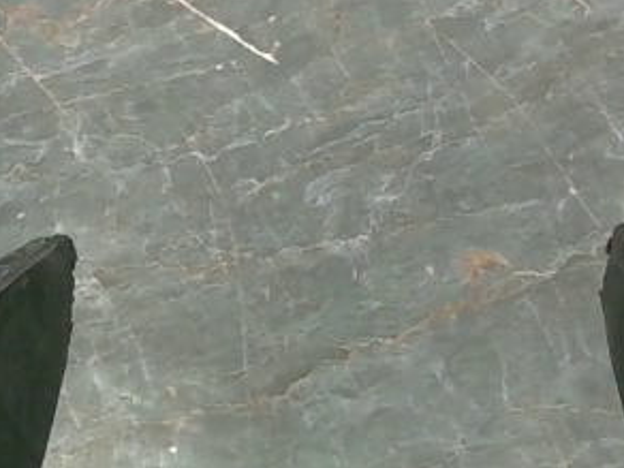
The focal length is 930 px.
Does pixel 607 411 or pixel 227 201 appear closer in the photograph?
pixel 607 411

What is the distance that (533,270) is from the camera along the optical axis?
1.320ft

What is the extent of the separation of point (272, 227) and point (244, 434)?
9.0 centimetres

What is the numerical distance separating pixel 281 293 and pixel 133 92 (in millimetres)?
121

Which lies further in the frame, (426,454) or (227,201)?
(227,201)

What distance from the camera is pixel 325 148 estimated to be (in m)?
0.424

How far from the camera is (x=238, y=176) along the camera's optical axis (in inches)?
16.76

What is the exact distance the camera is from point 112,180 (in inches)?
16.96

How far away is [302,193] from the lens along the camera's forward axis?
1.381 ft

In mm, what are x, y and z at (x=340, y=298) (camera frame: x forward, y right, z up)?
(408, 13, -27)

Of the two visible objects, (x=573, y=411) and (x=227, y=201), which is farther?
(x=227, y=201)

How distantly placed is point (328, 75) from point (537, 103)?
0.098m

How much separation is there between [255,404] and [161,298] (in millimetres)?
63

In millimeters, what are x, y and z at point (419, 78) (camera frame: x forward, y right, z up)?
(428, 51, 74)

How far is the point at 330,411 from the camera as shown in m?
0.397

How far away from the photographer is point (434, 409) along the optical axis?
39.3 cm

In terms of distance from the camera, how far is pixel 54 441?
40.6cm

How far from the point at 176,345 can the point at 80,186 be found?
88 millimetres

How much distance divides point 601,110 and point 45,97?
26.2 cm

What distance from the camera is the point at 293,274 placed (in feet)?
1.353

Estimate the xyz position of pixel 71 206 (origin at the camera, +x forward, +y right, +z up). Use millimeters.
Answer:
(430, -110, 14)
